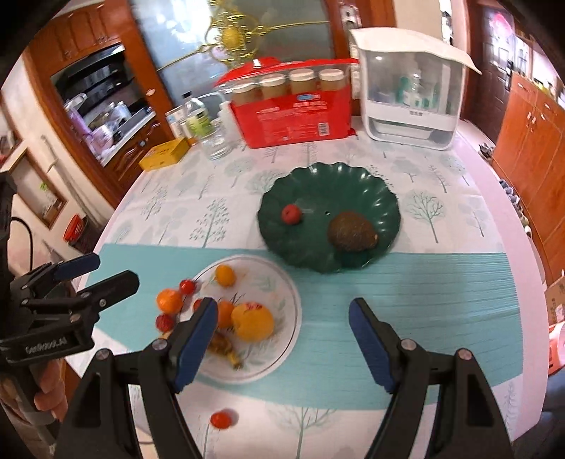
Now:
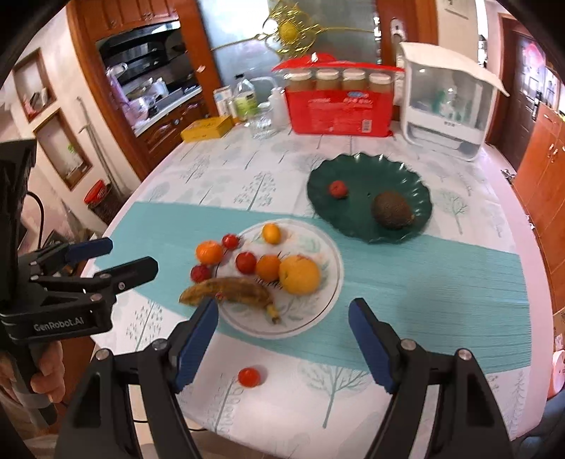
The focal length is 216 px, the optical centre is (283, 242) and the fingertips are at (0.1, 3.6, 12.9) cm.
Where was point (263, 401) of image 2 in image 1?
[238, 441]
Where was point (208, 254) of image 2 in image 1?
[167, 304]
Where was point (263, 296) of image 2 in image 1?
[221, 344]
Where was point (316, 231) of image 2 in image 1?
[271, 266]
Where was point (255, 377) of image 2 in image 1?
[227, 419]
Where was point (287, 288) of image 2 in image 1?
[242, 336]
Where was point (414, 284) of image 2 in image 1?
[383, 313]
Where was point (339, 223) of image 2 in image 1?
[294, 255]
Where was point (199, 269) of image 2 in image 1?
[163, 319]
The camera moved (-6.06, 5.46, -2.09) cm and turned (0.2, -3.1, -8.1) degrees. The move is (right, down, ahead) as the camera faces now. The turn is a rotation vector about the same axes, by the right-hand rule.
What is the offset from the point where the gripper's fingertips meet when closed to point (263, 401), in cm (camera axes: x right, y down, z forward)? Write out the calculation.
Match in image 1: (238, 441)
Lens distortion: too large to triangulate
Depth by eye ≈ 21.5 cm
Right of the camera ≈ -2.5 cm
Down from the camera ≈ 19.8 cm
Offset = (right, down, depth) - fingertips = (-2.5, 19.8, 21.5) - (0.1, 3.6, 12.9) = (-2.6, 16.2, 8.6) cm
Would closing now pinch that exact spot? no
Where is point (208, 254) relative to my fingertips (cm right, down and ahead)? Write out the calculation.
Match in image 1: (167, 304)
Lens distortion: too large to triangulate
Depth by eye ≈ 32.3 cm
Right of the camera ≈ -11.7 cm
Down from the camera ≈ 1.9 cm
Offset = (right, down, depth) - fingertips = (-11.7, 1.9, 32.3) - (0.1, 3.6, 12.9) = (-11.8, -1.7, 19.4) cm
Would closing now pinch that exact spot? no
